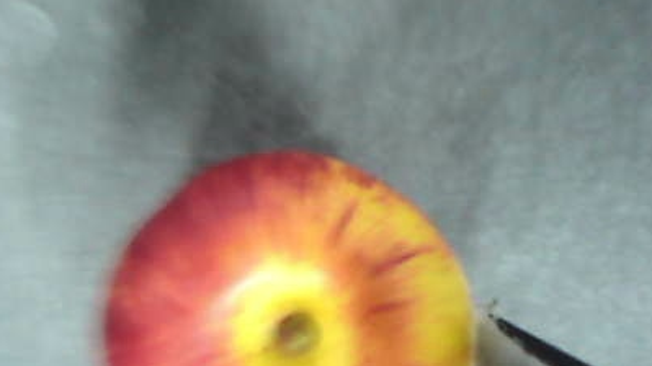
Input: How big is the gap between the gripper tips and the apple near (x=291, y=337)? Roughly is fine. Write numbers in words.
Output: eleven millimetres
